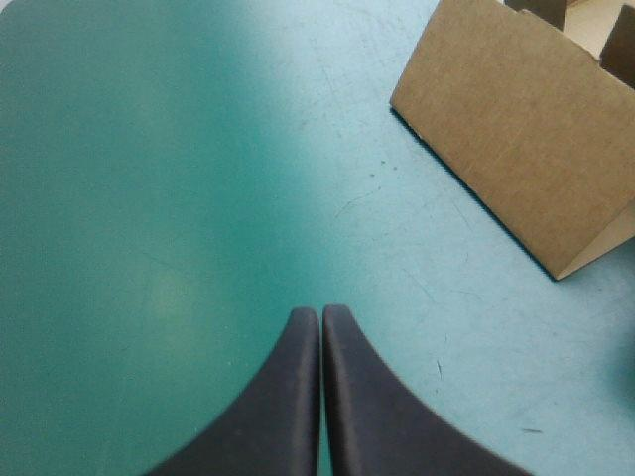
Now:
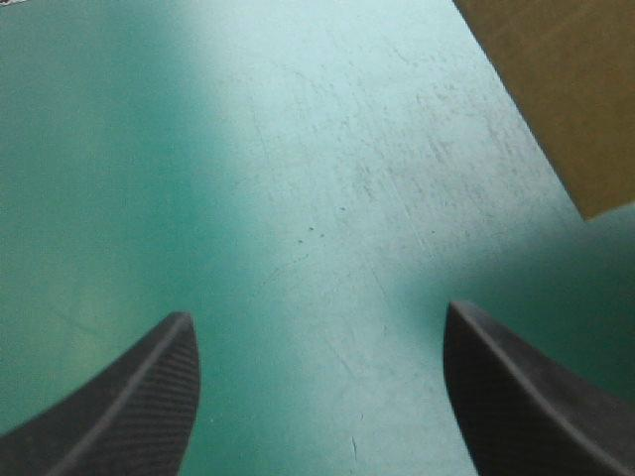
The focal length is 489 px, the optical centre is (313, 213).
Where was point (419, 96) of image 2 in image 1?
hidden
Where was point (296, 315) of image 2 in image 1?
[371, 245]
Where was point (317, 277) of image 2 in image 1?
[391, 207]
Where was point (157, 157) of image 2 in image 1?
[225, 104]
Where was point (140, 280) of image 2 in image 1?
[216, 218]
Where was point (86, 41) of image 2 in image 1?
[153, 2]
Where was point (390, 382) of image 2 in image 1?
[475, 306]
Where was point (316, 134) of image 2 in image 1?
[383, 69]
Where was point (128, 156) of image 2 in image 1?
[198, 105]
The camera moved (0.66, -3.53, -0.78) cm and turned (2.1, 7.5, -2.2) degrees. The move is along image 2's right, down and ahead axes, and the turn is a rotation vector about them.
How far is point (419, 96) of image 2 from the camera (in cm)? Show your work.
In image 1: hidden, so can't triangulate
Depth by eye: about 45.1 cm
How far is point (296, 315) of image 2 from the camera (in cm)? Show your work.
In image 1: (371, 245)
Lens distortion: small
With the camera's turn undone = (371, 245) rotated by (-2.1, -7.5, 2.2) degrees = (305, 264)
Parallax in y = 264 - 315 = -51 px
Pixels from centre = 264 - 213 = 51 px
Depth = (focal length * move down - pixels from centre * move ahead) / parallax = (489 * (-3.53) - 51 * (-0.78)) / (-51) = (-1726.17 - (-39.78)) / (-51) = -1686.39 / (-51) = 33.1 cm
